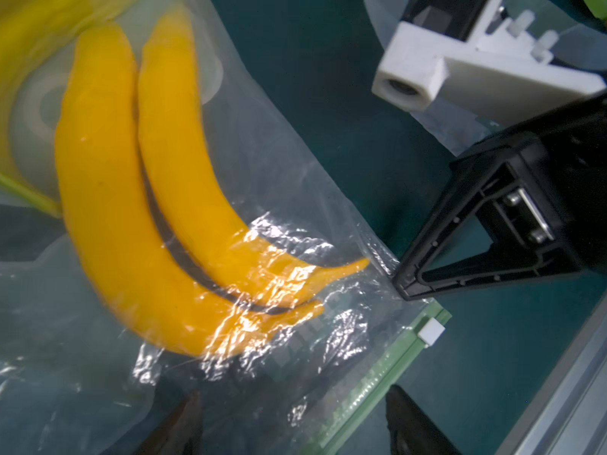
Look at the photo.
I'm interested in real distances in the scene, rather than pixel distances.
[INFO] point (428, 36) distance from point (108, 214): 15.2 centimeters.
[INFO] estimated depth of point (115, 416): 10.9 centimeters.
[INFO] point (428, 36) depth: 11.2 centimeters.
